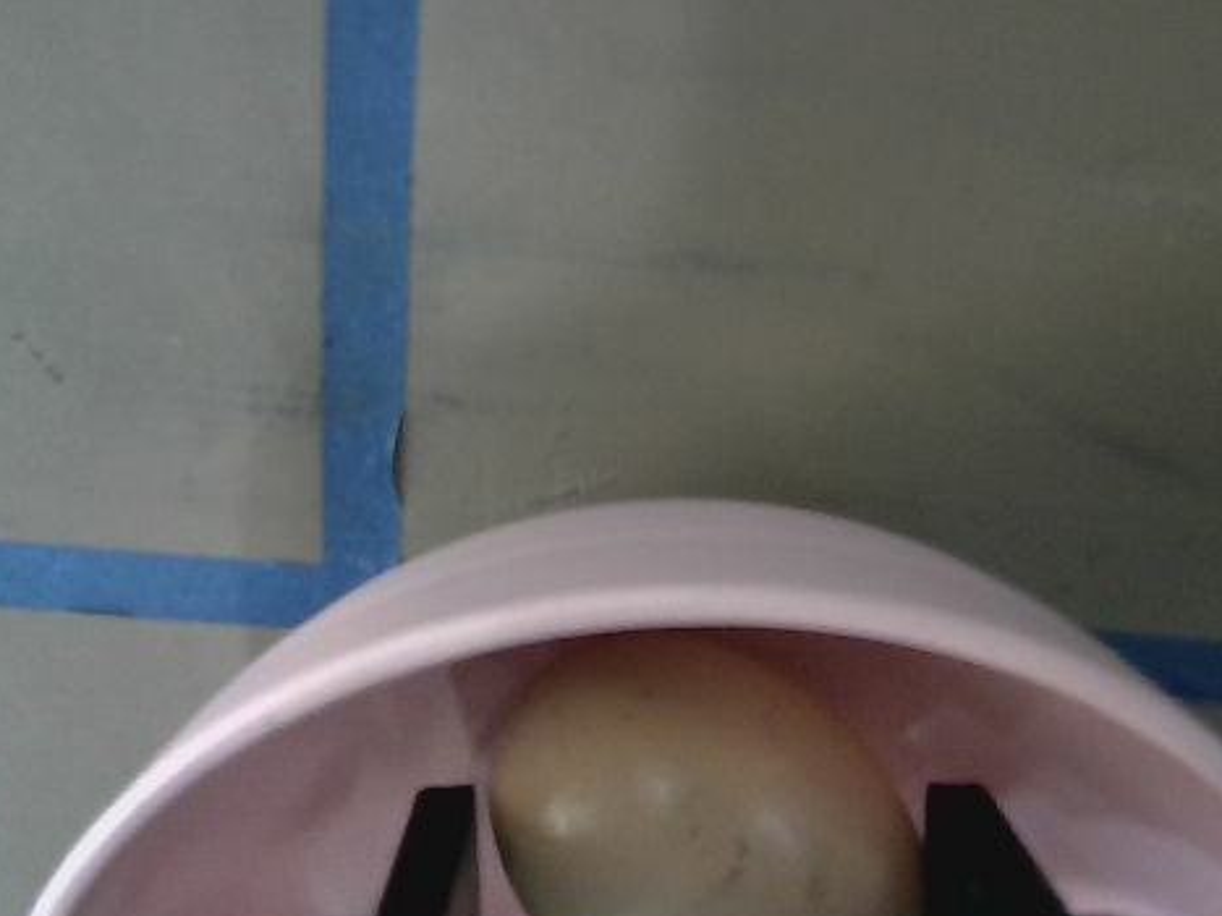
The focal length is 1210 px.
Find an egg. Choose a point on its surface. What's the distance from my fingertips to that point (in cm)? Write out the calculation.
Where the fingertips would meet: pixel (697, 849), depth ≈ 16.0 cm
Egg: pixel (710, 844), depth ≈ 13.2 cm
Ahead = object depth − fingertip depth = 13.2 − 16.0 = -2.8 cm
Right of the fingertips ≈ -0.1 cm
Down from the fingertips ≈ -1.1 cm
Total distance = √(ahead² + right² + down²) = √((-2.8)² + (-0.1)² + (-1.1)²) = 3.0 cm
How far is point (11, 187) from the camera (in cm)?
13.8
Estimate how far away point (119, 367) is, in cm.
14.5
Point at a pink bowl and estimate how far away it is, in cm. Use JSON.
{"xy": [257, 830], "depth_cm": 14.0}
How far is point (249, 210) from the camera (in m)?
0.14
